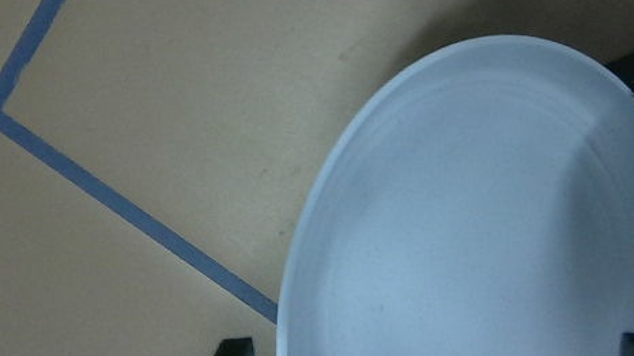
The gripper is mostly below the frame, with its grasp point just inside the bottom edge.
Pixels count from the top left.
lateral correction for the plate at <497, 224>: right
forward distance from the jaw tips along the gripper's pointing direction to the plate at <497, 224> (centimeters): 11.8
